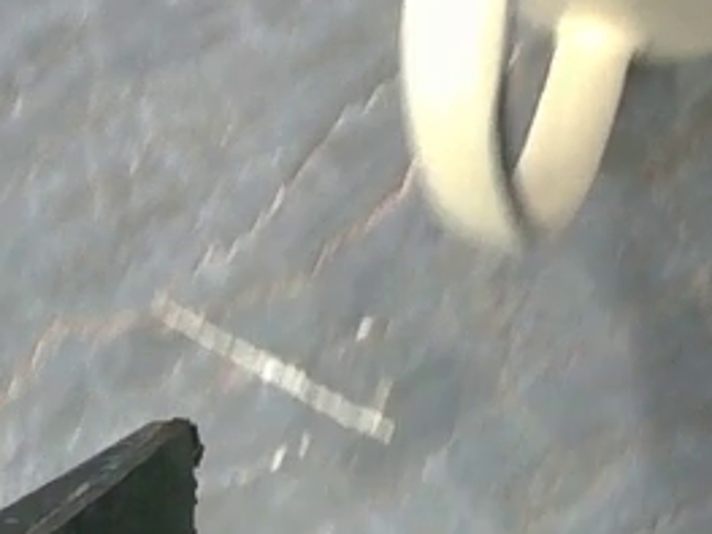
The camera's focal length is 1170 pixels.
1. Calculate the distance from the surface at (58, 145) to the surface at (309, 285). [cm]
8.2 centimeters.
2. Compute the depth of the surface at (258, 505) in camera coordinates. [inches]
10.4 inches.
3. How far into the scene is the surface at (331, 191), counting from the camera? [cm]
27.2 centimeters.
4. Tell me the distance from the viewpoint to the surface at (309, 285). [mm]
270 millimeters.
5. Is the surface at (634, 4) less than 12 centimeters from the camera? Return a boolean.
False
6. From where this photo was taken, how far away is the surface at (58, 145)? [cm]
30.9 centimeters.
